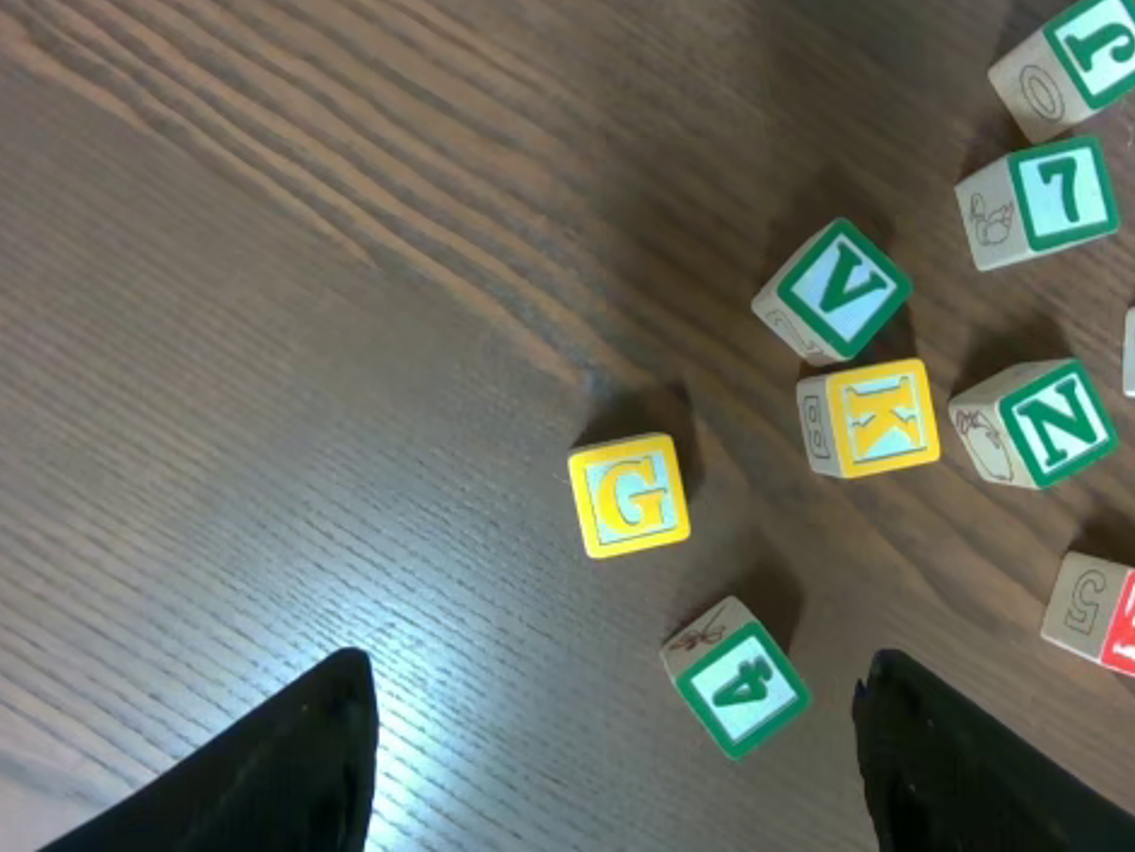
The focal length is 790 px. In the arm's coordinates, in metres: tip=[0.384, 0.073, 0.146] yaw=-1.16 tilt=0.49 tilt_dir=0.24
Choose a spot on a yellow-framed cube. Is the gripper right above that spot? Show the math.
Yellow-framed cube: at (624, 474)
Going straight down, the gripper lands at: (565, 537)
Gap right in the picture ≈ 0.015 m
Gap up in the picture ≈ 0.022 m
Picture right, in the arm's axes = (cos(yaw), sin(yaw)) = (cos(-1.16), sin(-1.16)) = (0.399, -0.917)
Picture up, in the arm's axes = (-sin(yaw), cos(yaw)) = (0.917, 0.399)
Move = gap right · picture right + gap up · picture up = 0.015 · (0.399, -0.917) + 0.022 · (0.917, 0.399) = (0.026, -0.005) m
Target = tip + move = (0.384, 0.073) + (0.026, -0.005) = (0.410, 0.068) m
Length of the move = √(0.026² + (-0.005)²) = 0.026 m
Lined up (within 0.02 m)? 0.026 ≥ 0.02, so no
